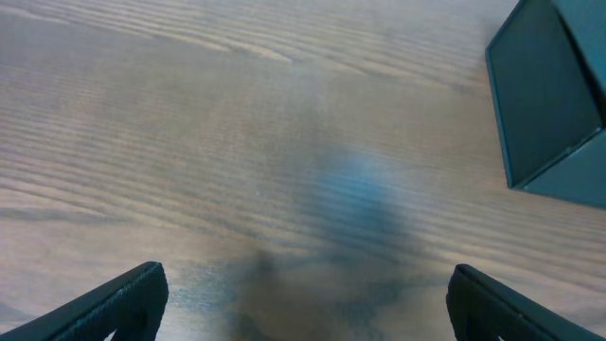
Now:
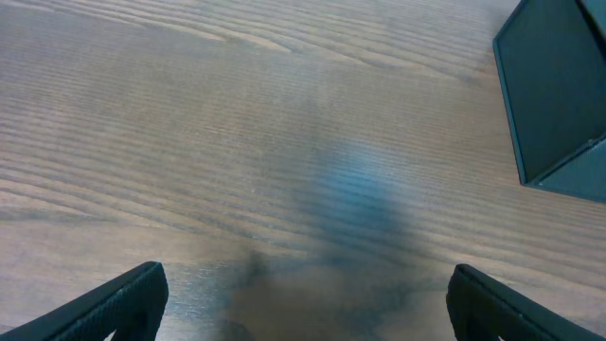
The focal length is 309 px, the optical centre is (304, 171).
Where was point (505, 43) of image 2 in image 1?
[496, 53]
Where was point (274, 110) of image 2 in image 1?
[277, 117]
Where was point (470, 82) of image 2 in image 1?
[462, 91]
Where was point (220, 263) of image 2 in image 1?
[227, 261]
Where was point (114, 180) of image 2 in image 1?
[129, 183]
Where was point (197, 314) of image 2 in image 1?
[207, 306]
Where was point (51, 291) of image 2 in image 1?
[74, 285]
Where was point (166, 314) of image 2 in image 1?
[179, 306]
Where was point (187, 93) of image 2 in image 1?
[195, 101]
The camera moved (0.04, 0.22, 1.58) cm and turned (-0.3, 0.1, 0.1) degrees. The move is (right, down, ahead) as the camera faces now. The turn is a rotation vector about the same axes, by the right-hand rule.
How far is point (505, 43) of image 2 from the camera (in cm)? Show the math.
In image 1: (496, 53)
Lens distortion: small
With the camera's turn undone = (496, 53) rotated by (0.3, -0.1, -0.1) degrees = (495, 51)
Parallax in x = 495 − 505 = -10 px
Pixels from centre = 495 − 304 = 191 px
Depth = (focal length × move right − pixels from centre × move ahead) / parallax = (309 × 0.04 − 191 × 1.58) / (-10) = (12.36 − 301.78) / (-10) = -289.42 / (-10) = 28.9 cm
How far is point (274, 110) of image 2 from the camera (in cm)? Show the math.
In image 1: (277, 117)
Lens distortion: small
With the camera's turn undone = (277, 117) rotated by (0.3, -0.1, -0.1) degrees = (276, 115)
Parallax in y = 115 − 110 = 5 px, too small to triangulate
Estimated depth ≈ 24.6 cm
